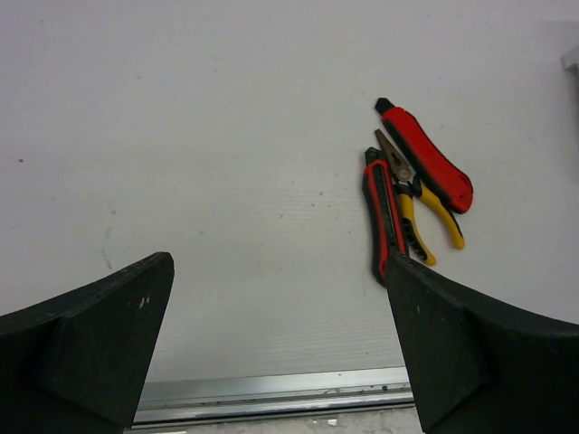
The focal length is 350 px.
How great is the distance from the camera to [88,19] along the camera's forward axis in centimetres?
38.7

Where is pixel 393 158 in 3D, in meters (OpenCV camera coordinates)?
(0.113, -0.071, 0.394)

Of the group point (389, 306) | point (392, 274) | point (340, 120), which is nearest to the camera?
point (392, 274)

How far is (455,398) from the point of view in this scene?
0.087 m

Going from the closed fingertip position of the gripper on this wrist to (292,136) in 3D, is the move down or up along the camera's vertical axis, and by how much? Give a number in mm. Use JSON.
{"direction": "up", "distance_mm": 111}

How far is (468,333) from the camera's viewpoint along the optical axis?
81 millimetres

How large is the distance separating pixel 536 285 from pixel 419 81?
274 millimetres

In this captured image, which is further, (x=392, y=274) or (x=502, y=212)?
(x=502, y=212)

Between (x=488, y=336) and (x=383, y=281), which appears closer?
(x=488, y=336)

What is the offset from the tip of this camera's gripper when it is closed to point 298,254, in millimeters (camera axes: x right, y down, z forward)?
(12, 18, 222)

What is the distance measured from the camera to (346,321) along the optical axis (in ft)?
1.203

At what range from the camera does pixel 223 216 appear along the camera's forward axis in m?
0.369

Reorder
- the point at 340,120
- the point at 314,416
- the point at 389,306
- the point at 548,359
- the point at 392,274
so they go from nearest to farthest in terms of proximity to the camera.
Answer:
the point at 548,359 → the point at 392,274 → the point at 314,416 → the point at 389,306 → the point at 340,120

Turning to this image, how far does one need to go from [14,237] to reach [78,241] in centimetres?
6.0

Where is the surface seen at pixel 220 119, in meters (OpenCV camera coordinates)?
(-0.078, -0.112, 0.386)

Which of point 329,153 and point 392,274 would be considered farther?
point 329,153

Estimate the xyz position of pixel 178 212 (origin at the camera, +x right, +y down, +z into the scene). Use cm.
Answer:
(-11.7, -0.9, 36.3)

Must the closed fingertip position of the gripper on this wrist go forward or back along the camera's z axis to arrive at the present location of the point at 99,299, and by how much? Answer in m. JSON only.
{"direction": "back", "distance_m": 0.054}

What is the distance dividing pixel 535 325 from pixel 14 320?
113mm

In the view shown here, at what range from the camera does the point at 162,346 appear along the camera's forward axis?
34.0cm

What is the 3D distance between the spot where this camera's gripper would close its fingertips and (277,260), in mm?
220

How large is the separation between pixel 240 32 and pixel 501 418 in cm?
43.8

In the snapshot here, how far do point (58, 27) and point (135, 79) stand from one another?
10.1 centimetres

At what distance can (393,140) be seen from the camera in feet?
1.328

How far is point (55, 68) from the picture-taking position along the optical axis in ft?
1.224

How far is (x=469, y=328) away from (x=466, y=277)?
34.8 centimetres

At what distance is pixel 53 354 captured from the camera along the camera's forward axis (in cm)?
7.7
